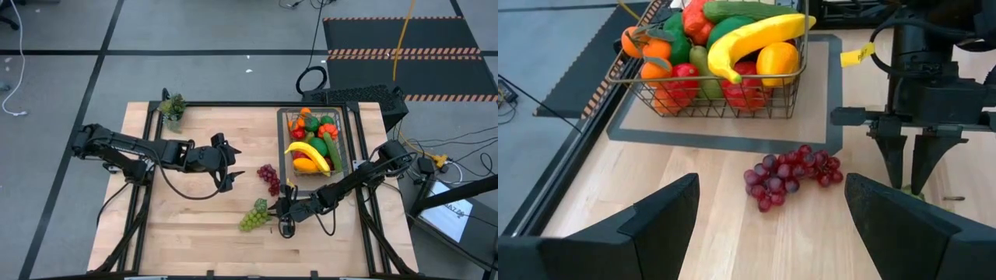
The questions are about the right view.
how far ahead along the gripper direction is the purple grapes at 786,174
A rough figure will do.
Roughly 19 cm.
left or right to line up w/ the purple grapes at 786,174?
Pretty sure it's right.
